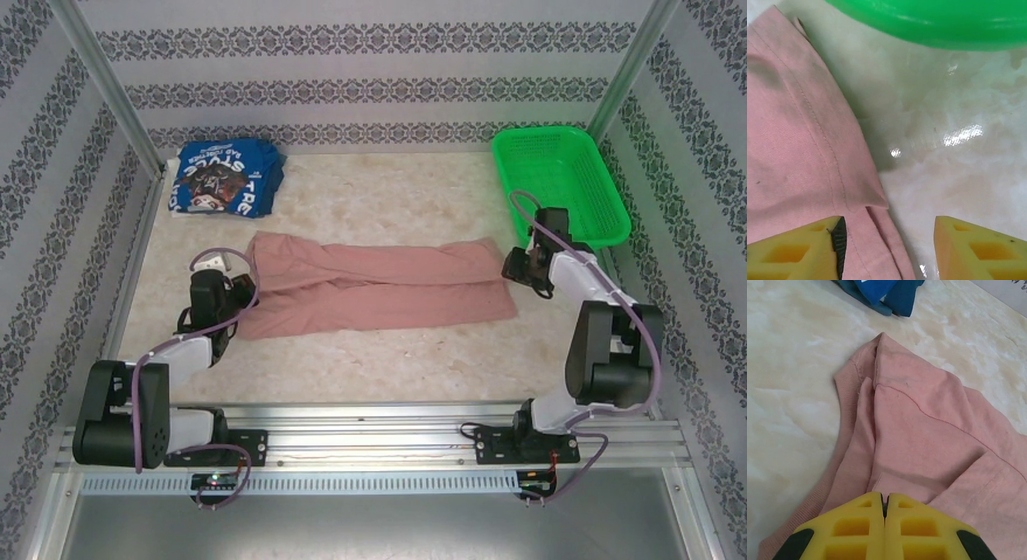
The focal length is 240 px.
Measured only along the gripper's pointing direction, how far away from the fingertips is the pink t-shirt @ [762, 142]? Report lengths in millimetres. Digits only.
57
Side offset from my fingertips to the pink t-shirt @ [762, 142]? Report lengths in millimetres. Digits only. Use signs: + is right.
-75
